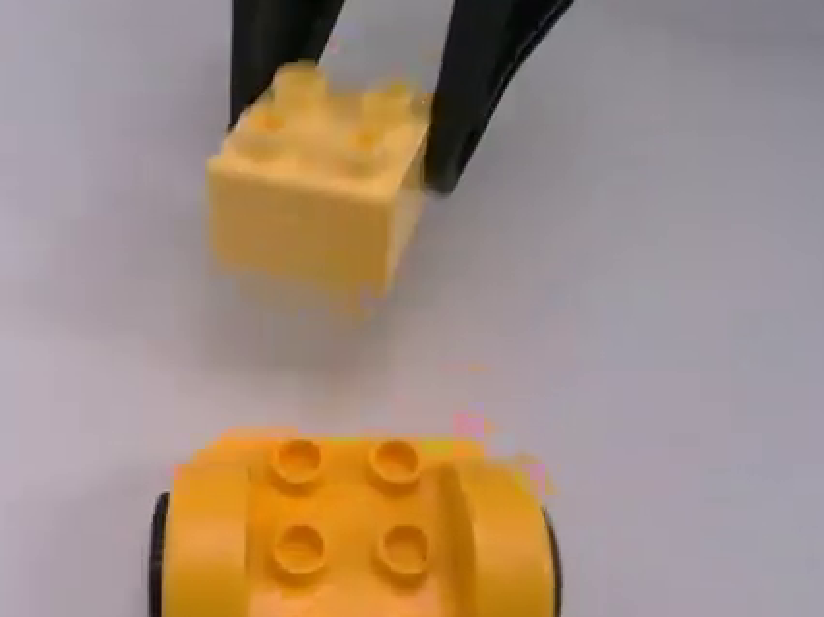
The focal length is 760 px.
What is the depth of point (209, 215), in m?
0.132
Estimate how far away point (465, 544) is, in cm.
11.3
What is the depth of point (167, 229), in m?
0.195
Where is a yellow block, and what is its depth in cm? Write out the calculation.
Position in the image: (318, 171)
Opposite edges: (216, 152), (420, 201)
Apparent size = √((420 − 216)² + (201 − 152)²) = 210 px
True size ≈ 3.6 cm
Distance from the camera = focal length × true size / apparent size = 760 × 3.6 / 210 = 13.0 cm
